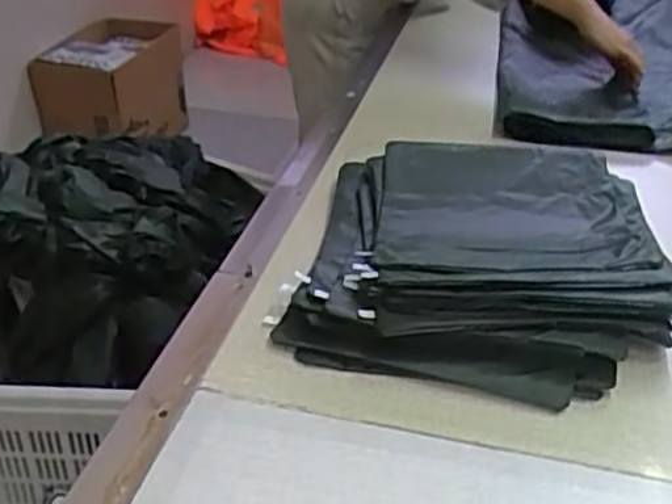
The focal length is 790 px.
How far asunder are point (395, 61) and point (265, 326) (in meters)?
0.682

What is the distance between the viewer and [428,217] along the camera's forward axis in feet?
2.878

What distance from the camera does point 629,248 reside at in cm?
76.0

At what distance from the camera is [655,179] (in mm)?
1042

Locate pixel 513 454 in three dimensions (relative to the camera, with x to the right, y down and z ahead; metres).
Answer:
(0.140, 0.160, 0.623)

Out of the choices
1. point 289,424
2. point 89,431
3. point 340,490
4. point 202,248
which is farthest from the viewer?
point 202,248

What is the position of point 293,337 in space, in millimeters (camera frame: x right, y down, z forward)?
(-39, 78, 719)

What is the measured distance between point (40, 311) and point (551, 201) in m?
0.895

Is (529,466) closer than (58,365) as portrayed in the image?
Yes

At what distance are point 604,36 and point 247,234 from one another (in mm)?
700

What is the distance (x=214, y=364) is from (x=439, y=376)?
0.648 ft

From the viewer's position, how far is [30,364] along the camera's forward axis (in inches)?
56.10

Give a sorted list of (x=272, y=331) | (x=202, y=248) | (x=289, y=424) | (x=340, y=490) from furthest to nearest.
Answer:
(x=202, y=248), (x=272, y=331), (x=289, y=424), (x=340, y=490)

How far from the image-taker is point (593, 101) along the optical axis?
4.100 ft

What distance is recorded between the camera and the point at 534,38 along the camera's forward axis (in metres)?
1.240

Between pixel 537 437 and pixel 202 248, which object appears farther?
pixel 202 248

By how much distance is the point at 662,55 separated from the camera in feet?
4.505

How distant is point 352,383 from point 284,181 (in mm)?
365

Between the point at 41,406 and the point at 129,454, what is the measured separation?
0.678 meters

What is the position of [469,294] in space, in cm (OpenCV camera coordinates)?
(11.9, 3.8, 70.4)

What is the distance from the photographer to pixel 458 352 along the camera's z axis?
687 mm

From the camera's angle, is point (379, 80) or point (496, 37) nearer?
point (379, 80)

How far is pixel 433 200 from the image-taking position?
0.919 metres
